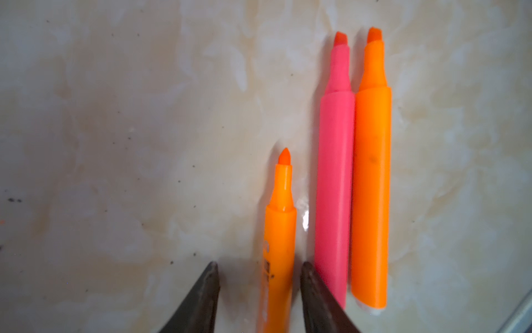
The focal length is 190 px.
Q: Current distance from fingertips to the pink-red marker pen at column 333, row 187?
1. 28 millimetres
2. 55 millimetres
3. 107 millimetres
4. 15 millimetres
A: 2. 55 millimetres
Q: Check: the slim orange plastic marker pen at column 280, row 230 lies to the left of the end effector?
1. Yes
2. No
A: 2. No
